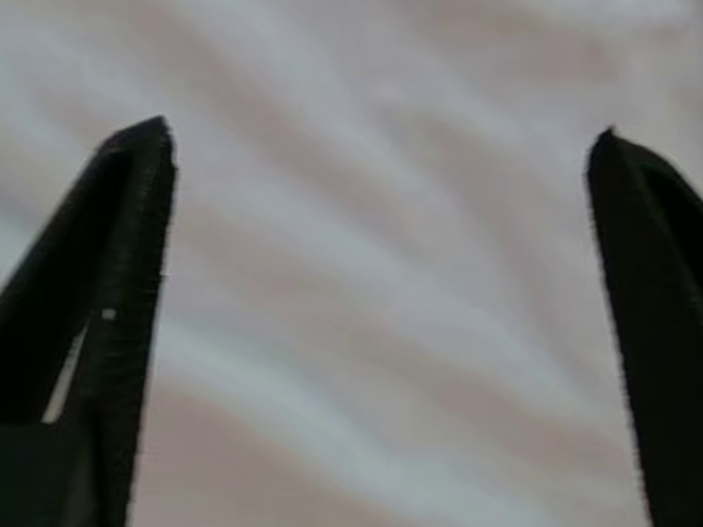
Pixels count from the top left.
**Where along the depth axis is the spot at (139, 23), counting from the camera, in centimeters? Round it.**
Approx. 28 centimeters.

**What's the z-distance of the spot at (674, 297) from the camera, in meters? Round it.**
Approx. 0.09 meters.

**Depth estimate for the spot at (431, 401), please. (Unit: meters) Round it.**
Approx. 0.27 meters.

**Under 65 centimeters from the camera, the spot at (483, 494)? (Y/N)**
Y.

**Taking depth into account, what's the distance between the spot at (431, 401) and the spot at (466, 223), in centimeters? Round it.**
Approx. 5 centimeters.

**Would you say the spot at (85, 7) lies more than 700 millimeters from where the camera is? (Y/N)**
N.

